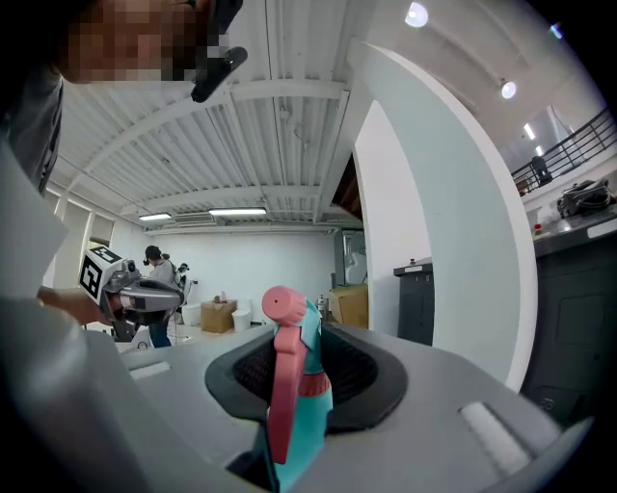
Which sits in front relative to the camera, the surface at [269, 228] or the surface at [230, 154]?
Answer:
Looking at the surface at [269, 228] and the surface at [230, 154], what sits nearer the lens is the surface at [230, 154].
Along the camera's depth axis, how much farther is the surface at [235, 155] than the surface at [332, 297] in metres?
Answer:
The camera's distance to the surface at [235, 155] is greater than its distance to the surface at [332, 297] by 0.34 m.
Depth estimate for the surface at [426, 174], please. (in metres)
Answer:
From the lens, the surface at [426, 174] is about 0.31 m away.
